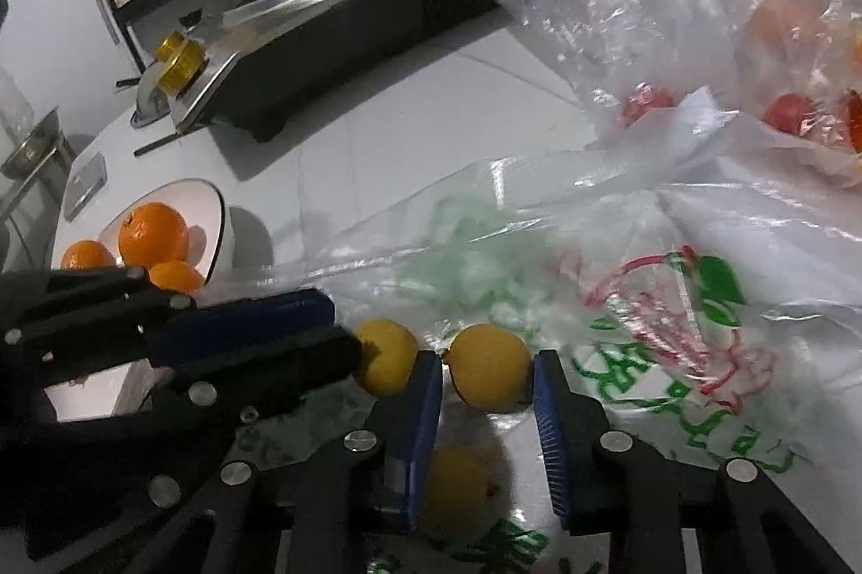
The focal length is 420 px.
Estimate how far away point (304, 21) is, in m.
0.214
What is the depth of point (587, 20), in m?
0.199
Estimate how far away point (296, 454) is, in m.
0.124
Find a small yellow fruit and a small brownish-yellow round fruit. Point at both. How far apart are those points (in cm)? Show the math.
Small yellow fruit: pixel (459, 483), depth ~ 9.7 cm
Small brownish-yellow round fruit: pixel (489, 361), depth ~ 11.3 cm
Difference in the image plane ~ 3.1 cm
Depth difference = 11.3 - 9.7 = 1.6 cm
Total distance = sqrt(difference in the image plane**2 + depth difference**2) = sqrt(3.1**2 + 1.6**2) = 3.5 cm
